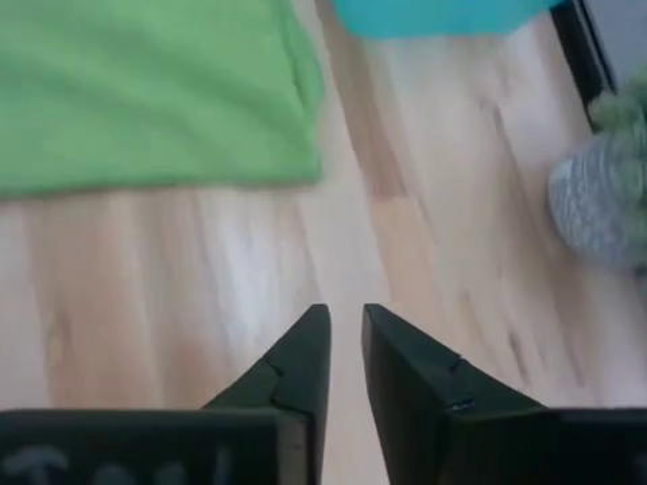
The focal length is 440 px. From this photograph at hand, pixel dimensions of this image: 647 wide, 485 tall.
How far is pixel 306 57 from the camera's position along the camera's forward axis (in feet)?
0.864

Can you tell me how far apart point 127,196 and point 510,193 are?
24.9cm

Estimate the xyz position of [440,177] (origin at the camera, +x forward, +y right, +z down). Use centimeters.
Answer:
(28.8, 7.5, -4.3)

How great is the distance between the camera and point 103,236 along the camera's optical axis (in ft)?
0.643

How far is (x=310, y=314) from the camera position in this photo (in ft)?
0.321

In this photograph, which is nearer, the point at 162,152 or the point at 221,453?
the point at 221,453

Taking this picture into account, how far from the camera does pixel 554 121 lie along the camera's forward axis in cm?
35.1

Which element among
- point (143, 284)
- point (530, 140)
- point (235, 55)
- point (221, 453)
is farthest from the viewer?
point (530, 140)

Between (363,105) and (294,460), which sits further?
(363,105)

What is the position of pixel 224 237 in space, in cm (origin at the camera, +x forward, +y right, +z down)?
(22.0, -5.1, -0.2)

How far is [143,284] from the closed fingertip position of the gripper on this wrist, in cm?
12.5

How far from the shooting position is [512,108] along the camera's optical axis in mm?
334

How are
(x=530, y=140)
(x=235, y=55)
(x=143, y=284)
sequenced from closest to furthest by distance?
(x=143, y=284)
(x=235, y=55)
(x=530, y=140)

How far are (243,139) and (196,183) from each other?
0.037 m

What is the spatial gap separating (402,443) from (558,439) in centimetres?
4.3

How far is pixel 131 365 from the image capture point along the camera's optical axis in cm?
18.8

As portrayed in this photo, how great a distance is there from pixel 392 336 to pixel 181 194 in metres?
0.162

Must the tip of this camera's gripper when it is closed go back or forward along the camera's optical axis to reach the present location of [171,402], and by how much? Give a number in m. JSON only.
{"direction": "forward", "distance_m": 0.082}

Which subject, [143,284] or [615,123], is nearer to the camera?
[143,284]

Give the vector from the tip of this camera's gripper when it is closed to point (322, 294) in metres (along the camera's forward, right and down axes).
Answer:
(0.125, -0.005, 0.009)

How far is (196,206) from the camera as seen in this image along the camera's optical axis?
0.712ft

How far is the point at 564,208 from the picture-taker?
0.975 feet

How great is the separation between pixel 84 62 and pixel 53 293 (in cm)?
11.4

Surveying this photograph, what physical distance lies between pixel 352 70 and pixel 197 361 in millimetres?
199

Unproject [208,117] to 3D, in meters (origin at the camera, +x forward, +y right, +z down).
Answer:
(0.229, -0.062, -0.066)

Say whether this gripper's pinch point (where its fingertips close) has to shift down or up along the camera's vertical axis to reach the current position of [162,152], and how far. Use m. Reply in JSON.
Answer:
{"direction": "up", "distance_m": 0.064}

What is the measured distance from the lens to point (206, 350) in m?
0.203
